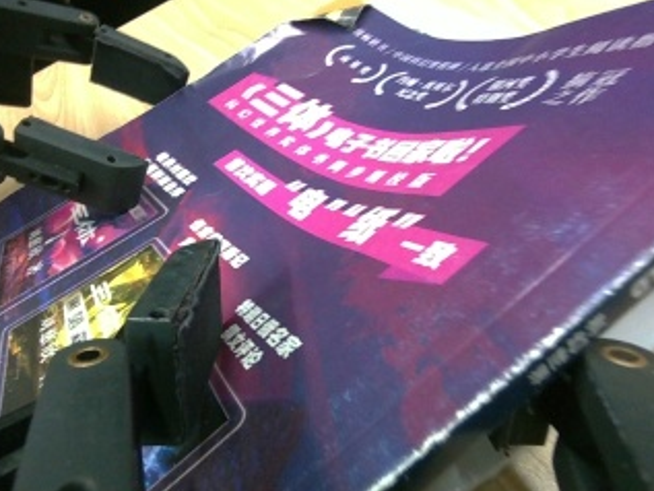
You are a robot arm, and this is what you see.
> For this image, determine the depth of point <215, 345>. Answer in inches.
About 3.6 in from the camera.
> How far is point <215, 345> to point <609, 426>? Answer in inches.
approx 2.7 in
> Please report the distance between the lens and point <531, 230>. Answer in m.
Close to 0.087 m.
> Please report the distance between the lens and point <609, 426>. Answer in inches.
Roughly 2.3 in.
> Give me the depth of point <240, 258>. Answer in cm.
It's 11.8 cm away.
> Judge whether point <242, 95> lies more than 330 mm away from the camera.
No
